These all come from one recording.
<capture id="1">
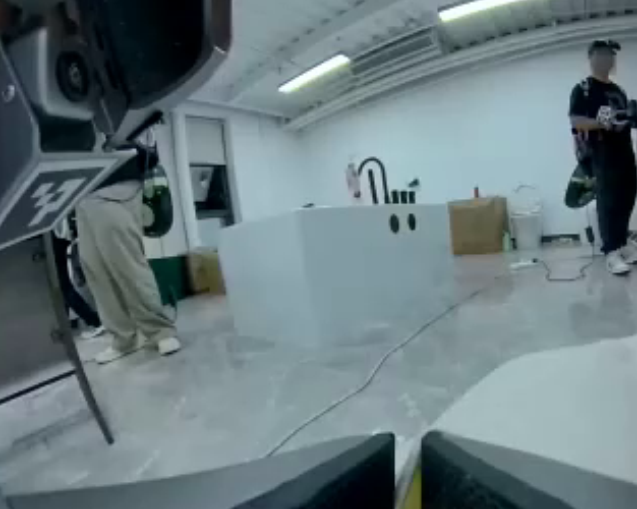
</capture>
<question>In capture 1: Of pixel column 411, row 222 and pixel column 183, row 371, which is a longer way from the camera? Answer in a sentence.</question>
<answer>Pixel column 411, row 222 sits farther back.</answer>
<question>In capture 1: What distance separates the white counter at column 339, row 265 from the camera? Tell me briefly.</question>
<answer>Maybe 134 cm.</answer>
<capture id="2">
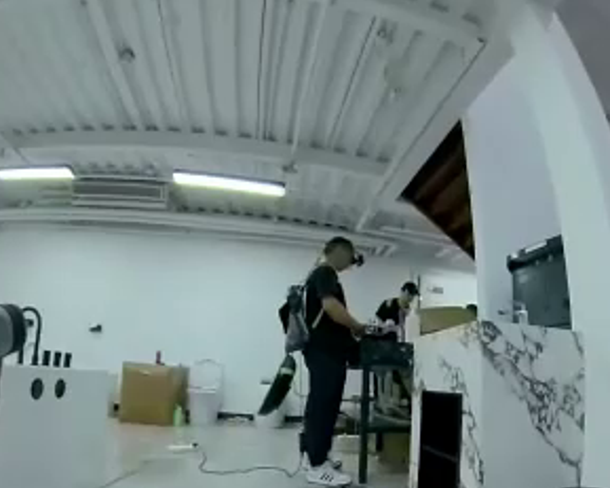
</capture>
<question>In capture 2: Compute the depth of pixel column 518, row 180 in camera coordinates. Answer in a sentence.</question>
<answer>It's about 206 cm away.</answer>
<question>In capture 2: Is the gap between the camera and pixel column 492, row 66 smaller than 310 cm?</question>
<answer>Yes.</answer>
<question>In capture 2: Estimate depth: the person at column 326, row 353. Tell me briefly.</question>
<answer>Around 183 cm.</answer>
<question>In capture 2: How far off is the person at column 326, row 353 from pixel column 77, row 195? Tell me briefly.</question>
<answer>About 400 cm apart.</answer>
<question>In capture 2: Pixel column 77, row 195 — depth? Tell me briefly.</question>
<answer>Close to 393 cm.</answer>
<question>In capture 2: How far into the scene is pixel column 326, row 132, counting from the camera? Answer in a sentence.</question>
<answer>It's 322 cm away.</answer>
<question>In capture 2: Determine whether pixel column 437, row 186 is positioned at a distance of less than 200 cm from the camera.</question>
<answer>No.</answer>
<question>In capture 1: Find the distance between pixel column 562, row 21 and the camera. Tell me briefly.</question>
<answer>Maybe 263 cm.</answer>
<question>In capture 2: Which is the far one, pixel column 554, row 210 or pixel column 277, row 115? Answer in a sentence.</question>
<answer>The farther one is pixel column 277, row 115.</answer>
